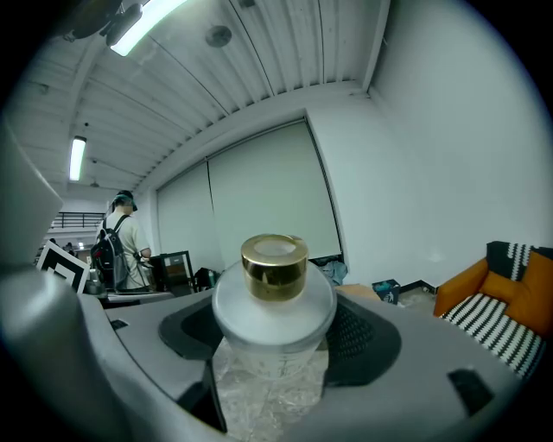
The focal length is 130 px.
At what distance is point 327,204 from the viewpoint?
5.209ft

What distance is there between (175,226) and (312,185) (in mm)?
2678

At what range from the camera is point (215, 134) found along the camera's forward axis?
1.792 metres

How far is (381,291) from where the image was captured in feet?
3.306

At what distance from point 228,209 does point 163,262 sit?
1.200 metres

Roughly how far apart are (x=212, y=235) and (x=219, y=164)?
47.92 inches

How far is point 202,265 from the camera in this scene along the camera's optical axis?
208.2cm

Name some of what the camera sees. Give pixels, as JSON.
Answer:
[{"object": "frosted glass container", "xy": [272, 311]}]

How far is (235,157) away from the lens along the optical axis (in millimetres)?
1962

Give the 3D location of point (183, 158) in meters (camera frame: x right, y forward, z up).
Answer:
(-1.708, 1.974, 1.181)

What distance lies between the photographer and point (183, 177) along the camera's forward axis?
228.9 cm

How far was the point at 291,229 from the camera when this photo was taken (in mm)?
1699

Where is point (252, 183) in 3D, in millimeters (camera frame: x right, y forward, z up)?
(-347, 1861, 572)

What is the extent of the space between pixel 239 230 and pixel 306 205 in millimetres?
1022

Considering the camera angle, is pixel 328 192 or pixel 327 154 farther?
pixel 328 192

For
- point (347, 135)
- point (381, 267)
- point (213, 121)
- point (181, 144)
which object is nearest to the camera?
point (381, 267)

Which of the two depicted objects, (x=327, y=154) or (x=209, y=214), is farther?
(x=209, y=214)

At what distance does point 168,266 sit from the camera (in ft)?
4.679
